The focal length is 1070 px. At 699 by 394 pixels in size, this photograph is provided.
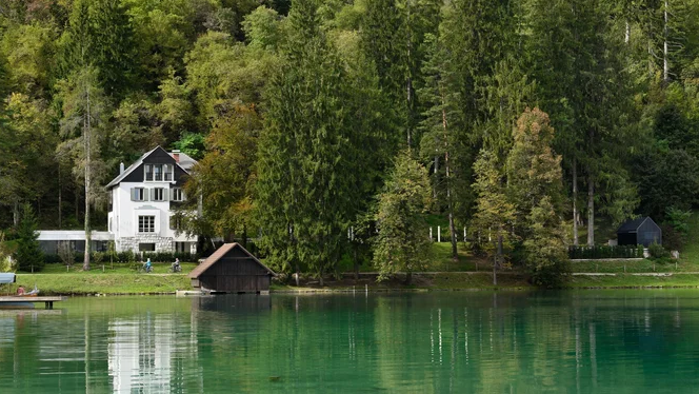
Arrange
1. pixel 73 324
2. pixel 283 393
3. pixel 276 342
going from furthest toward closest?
pixel 73 324 > pixel 276 342 > pixel 283 393

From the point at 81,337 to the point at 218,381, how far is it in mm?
15950

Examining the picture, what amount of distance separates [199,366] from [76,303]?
3868 centimetres

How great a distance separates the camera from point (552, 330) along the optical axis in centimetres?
4866

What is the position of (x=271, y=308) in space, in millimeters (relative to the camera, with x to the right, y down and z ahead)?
(-4933, 6986, 67413)

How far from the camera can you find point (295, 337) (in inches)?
1811

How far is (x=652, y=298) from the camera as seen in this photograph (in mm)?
73037

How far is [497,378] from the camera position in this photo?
32.5 meters

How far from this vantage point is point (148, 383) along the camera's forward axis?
104ft

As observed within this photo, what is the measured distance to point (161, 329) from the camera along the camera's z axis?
4963 cm

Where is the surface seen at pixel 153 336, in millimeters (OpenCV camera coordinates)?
(-8397, 5967, 45726)

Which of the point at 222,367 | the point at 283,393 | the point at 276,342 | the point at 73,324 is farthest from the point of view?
the point at 73,324

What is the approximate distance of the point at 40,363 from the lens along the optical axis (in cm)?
3654

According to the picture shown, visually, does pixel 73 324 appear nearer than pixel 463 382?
No

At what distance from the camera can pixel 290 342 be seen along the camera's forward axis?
1717 inches

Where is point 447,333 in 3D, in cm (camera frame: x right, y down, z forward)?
(432, 599, 4732)

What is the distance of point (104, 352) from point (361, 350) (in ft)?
31.5

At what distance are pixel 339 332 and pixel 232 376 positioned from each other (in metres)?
15.9

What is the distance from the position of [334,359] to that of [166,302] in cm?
3694

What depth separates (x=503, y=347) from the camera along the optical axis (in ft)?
136

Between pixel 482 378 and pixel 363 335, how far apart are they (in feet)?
48.0

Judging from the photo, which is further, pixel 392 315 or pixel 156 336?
pixel 392 315

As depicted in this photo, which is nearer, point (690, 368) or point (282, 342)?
point (690, 368)
